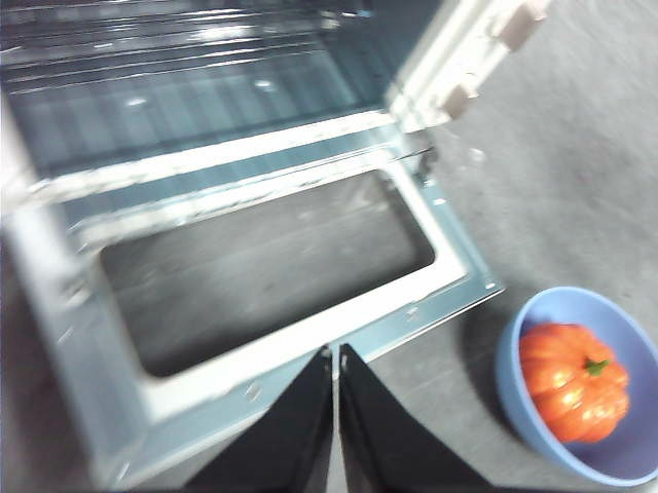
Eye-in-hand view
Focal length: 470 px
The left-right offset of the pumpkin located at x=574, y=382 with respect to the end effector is 159 mm to the right.
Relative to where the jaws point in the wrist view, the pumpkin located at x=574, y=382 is 126 mm down.
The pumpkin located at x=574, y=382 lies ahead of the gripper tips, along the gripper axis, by 160 mm.
